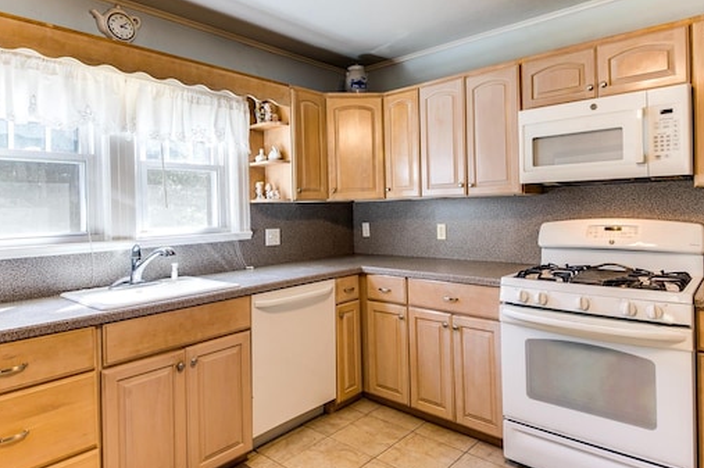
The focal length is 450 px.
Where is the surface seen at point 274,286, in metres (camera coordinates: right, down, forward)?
(-0.41, 0.28, 2.41)

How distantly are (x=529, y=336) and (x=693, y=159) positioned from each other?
3.56ft

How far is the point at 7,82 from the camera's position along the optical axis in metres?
1.92

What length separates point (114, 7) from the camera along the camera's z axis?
2329 millimetres

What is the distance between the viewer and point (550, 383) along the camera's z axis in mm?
2037

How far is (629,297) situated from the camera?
1.77 metres

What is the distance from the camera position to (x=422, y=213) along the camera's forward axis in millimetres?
3276

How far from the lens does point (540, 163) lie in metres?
2.35

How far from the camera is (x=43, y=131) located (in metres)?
2.21

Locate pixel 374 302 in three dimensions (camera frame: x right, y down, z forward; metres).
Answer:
(0.15, 0.44, 2.85)

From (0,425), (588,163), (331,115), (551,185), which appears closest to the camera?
(0,425)

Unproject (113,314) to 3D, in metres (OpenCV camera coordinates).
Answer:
(-0.93, 0.32, 1.79)

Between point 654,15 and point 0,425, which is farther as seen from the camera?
point 654,15

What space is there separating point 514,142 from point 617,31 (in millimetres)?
855

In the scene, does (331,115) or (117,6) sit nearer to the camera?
(117,6)

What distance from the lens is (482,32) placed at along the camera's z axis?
2947 millimetres

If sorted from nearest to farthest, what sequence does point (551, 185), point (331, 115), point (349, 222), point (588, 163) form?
point (588, 163) < point (551, 185) < point (331, 115) < point (349, 222)

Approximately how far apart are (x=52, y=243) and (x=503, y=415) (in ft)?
7.80

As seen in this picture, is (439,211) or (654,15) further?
(439,211)

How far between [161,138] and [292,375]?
4.84 ft

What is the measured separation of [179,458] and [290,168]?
68.0 inches

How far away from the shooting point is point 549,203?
264 cm

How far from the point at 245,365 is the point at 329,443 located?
67cm
